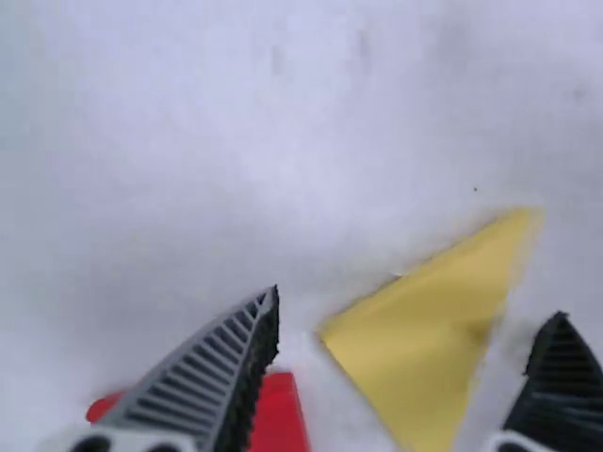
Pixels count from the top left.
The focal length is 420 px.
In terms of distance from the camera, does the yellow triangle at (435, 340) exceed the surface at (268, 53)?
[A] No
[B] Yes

B

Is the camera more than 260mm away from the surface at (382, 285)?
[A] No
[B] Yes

A

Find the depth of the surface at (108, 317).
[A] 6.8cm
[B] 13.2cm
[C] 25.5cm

B

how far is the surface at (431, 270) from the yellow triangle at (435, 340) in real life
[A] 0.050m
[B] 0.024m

B

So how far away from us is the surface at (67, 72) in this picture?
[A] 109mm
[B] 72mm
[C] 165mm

A

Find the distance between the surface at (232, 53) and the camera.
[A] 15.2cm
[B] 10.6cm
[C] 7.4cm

B

